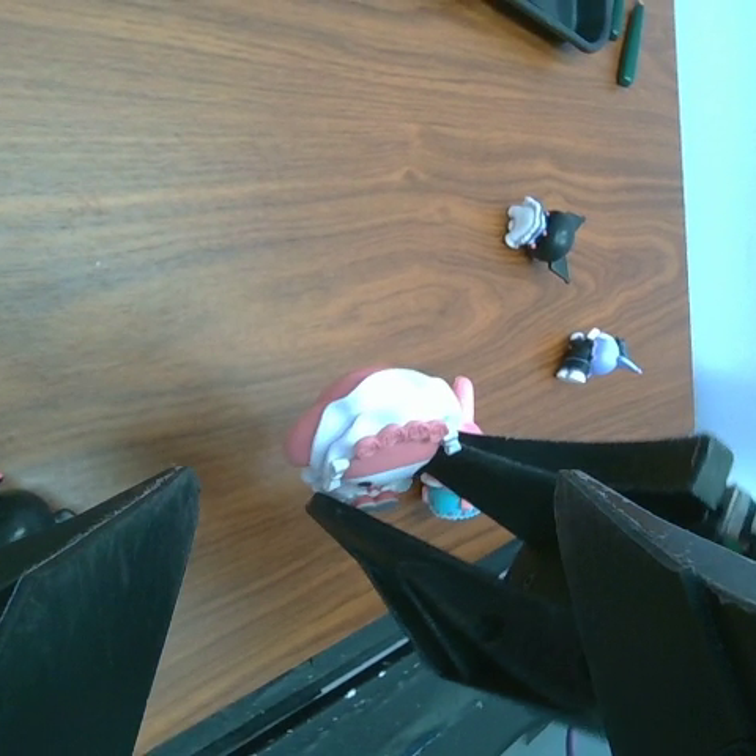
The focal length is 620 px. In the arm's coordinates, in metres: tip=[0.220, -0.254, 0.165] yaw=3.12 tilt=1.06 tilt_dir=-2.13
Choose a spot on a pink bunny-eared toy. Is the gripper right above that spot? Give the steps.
Pink bunny-eared toy: at (375, 426)
Going straight down, the gripper lands at: (140, 439)
Offset right in the picture ≈ 0.021 m
Offset up in the picture ≈ 0.012 m
Picture right, in the arm's axes = (cos(yaw), sin(yaw)) = (cos(3.12), sin(3.12)) = (-1.000, 0.022)
Picture up, in the arm's axes = (-sin(yaw), cos(yaw)) = (-0.022, -1.000)
Move = offset right × picture right + offset up × picture up = 0.021 × (-1.000, 0.022) + 0.012 × (-0.022, -1.000) = (-0.021, -0.012) m
New position = tip + move = (0.220, -0.254) + (-0.021, -0.012) = (0.199, -0.266) m
Distance to move = √((-0.021)² + (-0.012)²) = 0.024 m
Lined up (within 0.02 m)? 0.024 ≥ 0.02, so no
